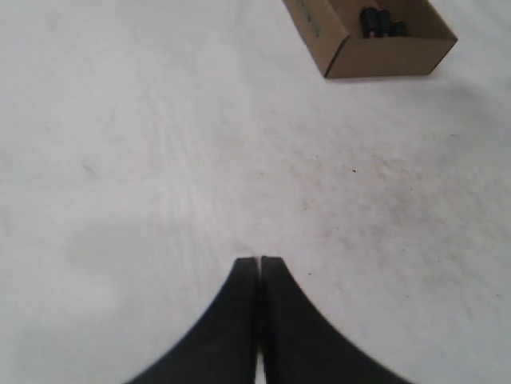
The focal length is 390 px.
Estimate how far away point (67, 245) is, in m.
0.24
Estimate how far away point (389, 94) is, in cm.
41.2
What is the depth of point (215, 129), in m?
0.32
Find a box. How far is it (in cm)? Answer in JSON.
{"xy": [382, 56], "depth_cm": 39.6}
